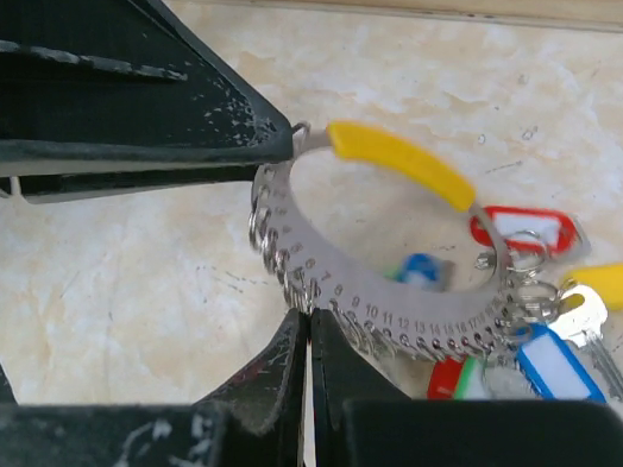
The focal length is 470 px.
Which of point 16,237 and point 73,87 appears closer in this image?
point 73,87

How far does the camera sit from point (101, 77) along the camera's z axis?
0.386ft

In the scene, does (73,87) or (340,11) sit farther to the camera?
(340,11)

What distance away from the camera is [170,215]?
293 mm

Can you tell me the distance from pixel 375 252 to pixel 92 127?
0.16 m

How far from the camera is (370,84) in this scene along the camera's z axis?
29.7 centimetres

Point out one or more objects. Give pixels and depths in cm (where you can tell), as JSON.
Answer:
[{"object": "threaded keys", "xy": [523, 229], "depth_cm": 22.3}, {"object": "keyring", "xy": [388, 324]}]

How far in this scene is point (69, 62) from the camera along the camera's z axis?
0.363 feet

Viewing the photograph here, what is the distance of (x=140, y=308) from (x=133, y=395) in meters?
0.05

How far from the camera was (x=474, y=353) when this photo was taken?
0.583 feet

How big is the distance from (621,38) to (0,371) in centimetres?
42.1

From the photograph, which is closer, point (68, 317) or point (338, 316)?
point (338, 316)

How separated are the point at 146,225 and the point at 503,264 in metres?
0.21

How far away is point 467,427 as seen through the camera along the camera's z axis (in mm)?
32

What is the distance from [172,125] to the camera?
4.96 inches

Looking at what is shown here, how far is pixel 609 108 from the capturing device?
0.809 ft

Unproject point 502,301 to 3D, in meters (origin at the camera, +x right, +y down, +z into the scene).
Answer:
(0.082, 0.029, 0.196)

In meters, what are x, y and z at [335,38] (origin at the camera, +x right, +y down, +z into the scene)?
(0.017, -0.133, 0.323)
